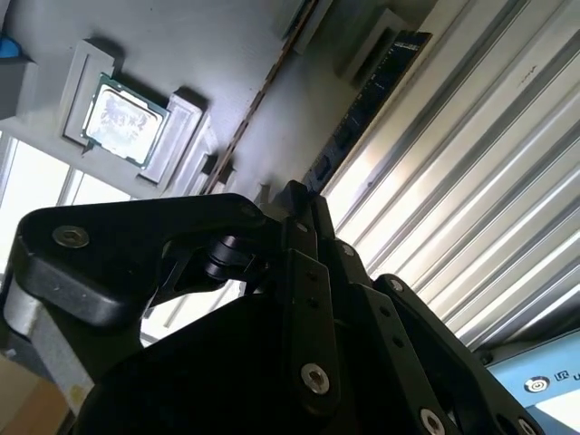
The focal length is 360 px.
<question>Would you say the spot at pixel (537,191) or the spot at pixel (298,367) is farther from the camera?
[A] the spot at pixel (537,191) [B] the spot at pixel (298,367)</question>
<answer>[A]</answer>
<question>the depth at the spot at pixel (430,263)?
[A] 25.1 cm [B] 10.1 cm [C] 39.4 cm [D] 15.9 cm</question>
<answer>[A]</answer>
<question>Can you estimate how far the spot at pixel (484,71) is from the spot at pixel (442,64)?
[A] 1.2 cm [B] 2.3 cm</question>
<answer>[B]</answer>
<question>From where the camera stands, is the spot at pixel (484,71) or the spot at pixel (127,353) closer?
[A] the spot at pixel (127,353) [B] the spot at pixel (484,71)</question>
<answer>[A]</answer>
